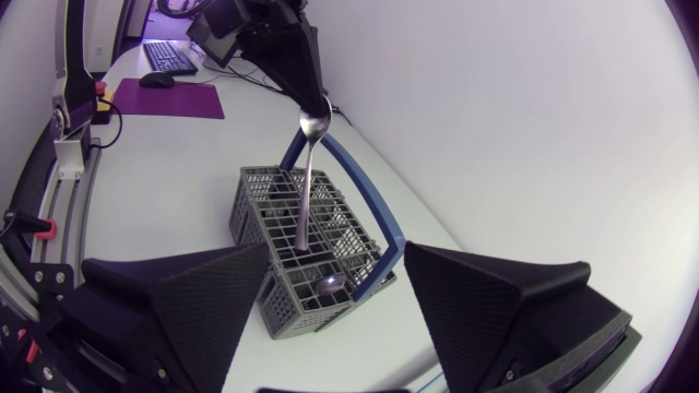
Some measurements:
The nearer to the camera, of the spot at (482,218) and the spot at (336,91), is the spot at (482,218).
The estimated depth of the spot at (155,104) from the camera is 51.6 cm.
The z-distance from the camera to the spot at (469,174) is 68.8 cm.
